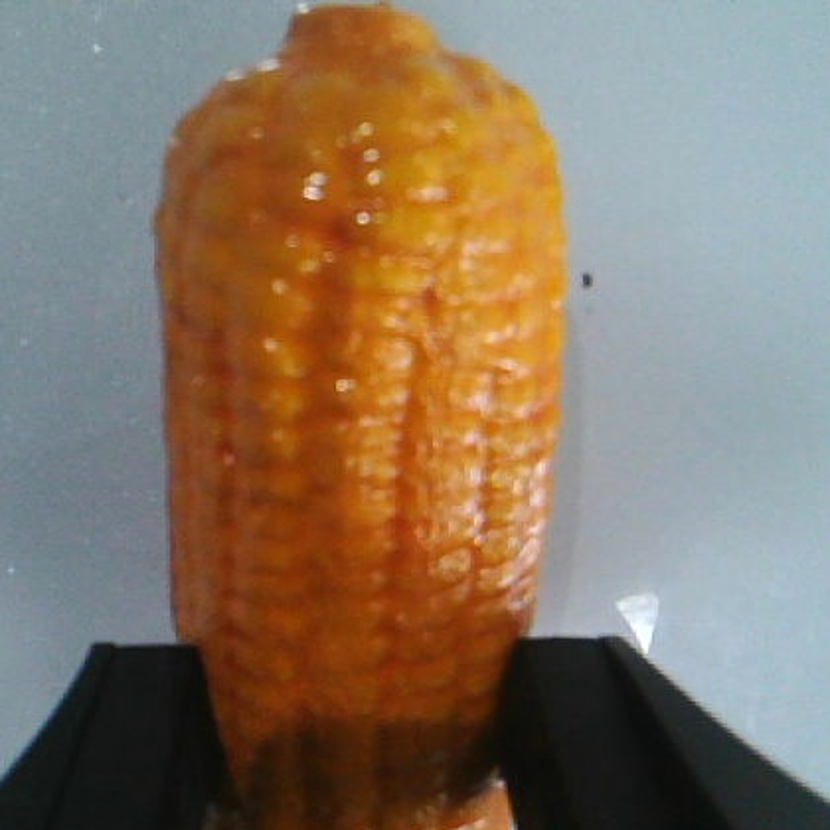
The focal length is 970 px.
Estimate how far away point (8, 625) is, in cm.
14.3
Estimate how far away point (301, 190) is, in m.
0.084
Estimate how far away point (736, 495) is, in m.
0.138
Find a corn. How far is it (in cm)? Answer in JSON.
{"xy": [368, 396], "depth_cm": 8.8}
